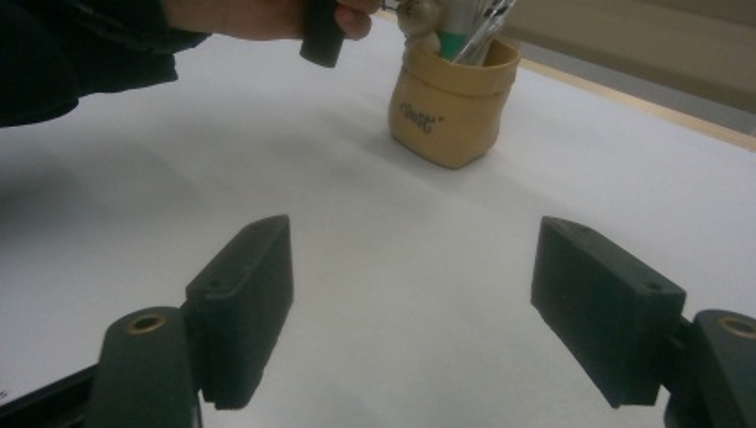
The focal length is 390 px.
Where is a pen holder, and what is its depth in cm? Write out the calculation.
Pixel: (450, 95)
Edges: (398, 81), (499, 112)
Size in pixels = √((499 - 398)² + (112 - 81)²) = 106 px
Actual size ≈ 7.4 cm
Distance from the camera = focal length × actual size / size in pixels = 390 × 7.4 / 106 = 27.2 cm
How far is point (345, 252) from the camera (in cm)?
21.8
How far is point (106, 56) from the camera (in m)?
0.201
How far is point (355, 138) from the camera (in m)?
0.309
